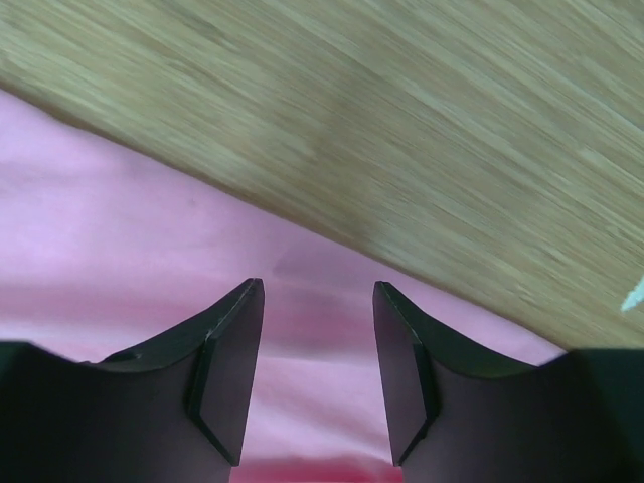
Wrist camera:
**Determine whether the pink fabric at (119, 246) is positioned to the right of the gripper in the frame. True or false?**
false

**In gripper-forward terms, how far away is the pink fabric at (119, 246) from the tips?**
About 0.024 metres, forward only.

